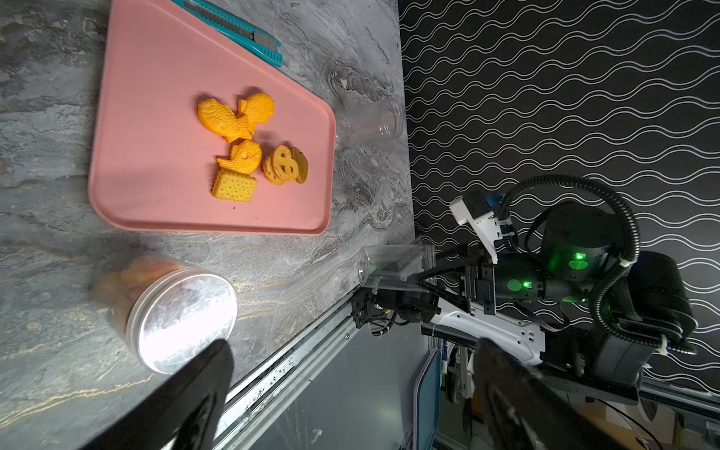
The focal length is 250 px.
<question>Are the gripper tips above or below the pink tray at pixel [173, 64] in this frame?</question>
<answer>Below</answer>
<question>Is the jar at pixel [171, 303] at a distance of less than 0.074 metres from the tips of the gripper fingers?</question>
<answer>Nope</answer>
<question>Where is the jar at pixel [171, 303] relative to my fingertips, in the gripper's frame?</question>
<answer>0.120 metres to the left, then 0.036 metres down, then 0.060 metres forward</answer>
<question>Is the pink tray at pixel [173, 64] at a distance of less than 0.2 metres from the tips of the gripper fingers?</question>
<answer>Nope</answer>
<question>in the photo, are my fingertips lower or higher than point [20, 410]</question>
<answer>Higher</answer>
